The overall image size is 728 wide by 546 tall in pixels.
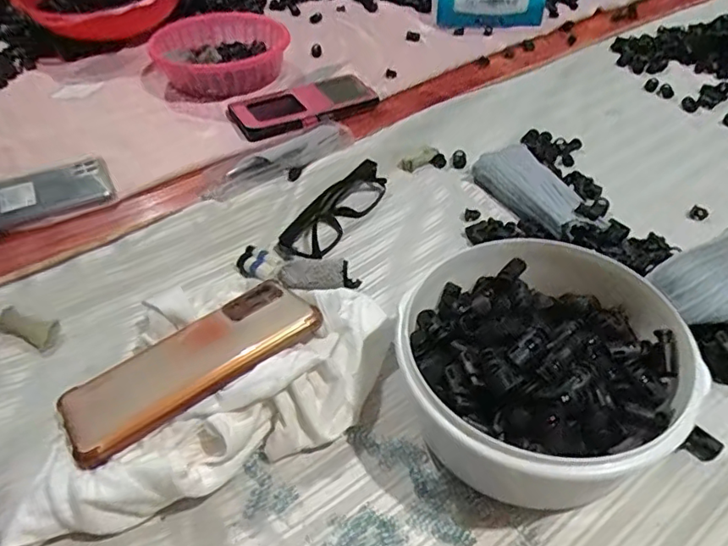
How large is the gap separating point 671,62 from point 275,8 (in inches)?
28.29

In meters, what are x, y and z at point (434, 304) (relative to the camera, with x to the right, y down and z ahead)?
(0.046, 0.020, 0.362)

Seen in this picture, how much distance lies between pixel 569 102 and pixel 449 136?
17.9 cm

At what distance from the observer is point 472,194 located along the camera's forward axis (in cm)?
53.6

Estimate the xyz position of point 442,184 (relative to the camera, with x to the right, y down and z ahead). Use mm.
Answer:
(78, -87, 551)

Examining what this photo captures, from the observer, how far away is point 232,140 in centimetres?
62.1

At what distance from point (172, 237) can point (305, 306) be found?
0.593 feet

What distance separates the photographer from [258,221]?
0.508 metres

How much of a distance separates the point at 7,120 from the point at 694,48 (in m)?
0.844

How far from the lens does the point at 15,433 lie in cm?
37.3

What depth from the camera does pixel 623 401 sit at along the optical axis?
0.294m

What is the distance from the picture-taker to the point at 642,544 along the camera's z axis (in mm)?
300

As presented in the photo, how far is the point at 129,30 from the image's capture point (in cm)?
87.9

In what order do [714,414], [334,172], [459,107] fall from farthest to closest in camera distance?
[459,107] > [334,172] > [714,414]

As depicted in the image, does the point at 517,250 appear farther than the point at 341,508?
Yes

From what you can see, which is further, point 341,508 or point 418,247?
point 418,247

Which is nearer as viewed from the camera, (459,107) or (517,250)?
(517,250)

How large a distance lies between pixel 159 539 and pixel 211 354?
0.108 m

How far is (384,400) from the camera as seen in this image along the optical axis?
36.7 centimetres

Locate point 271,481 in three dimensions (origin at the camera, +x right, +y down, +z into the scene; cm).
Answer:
(-5.6, 12.5, 33.3)

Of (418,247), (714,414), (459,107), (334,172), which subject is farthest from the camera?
(459,107)

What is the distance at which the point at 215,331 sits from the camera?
0.376 metres

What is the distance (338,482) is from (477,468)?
3.26 inches
